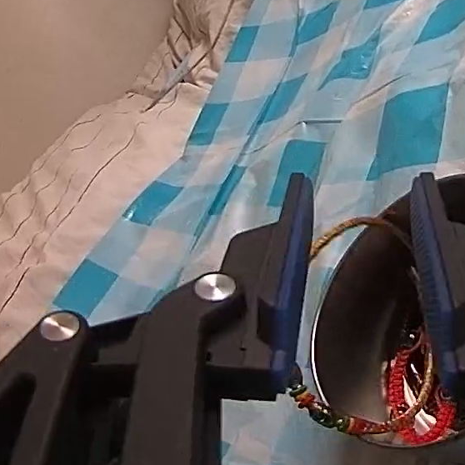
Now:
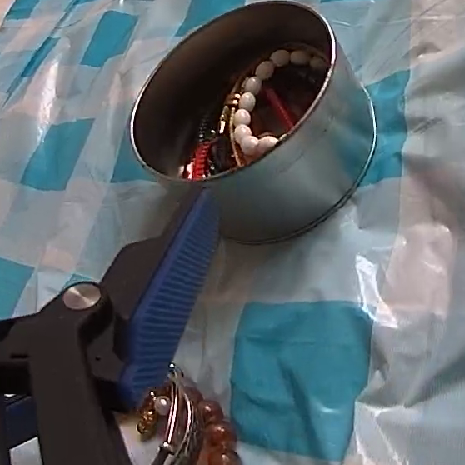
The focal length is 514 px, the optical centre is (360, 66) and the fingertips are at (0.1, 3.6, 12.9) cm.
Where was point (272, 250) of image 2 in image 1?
out of view
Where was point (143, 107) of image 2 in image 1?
[323, 320]
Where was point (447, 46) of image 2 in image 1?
out of view
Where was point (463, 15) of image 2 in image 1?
out of view
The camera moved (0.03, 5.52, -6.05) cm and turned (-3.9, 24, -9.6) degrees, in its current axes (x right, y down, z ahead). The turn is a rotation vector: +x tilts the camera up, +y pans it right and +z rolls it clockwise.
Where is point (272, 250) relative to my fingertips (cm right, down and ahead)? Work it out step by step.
Match in image 1: out of view, so can't triangulate
Depth by eye ≈ 19.6 cm
Right of the camera ≈ -3.6 cm
Down from the camera ≈ 7.4 cm
Offset = (right, down, depth) - fingertips = (-3.6, 7.4, 19.6) - (0.1, 3.6, 12.9) = (-3.7, 3.8, 6.7) cm
Would the fingertips close on that exact spot? no
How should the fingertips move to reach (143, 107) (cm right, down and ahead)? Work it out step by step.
Match in image 1: (323, 320)
Lens distortion: too large to triangulate
Depth by eye ≈ 21.8 cm
Right of the camera ≈ -9.8 cm
Down from the camera ≈ 1.8 cm
Offset = (right, down, depth) - fingertips = (-9.8, 1.8, 21.8) - (0.1, 3.6, 12.9) = (-9.9, -1.8, 8.9) cm
Would the fingertips close on that exact spot? no
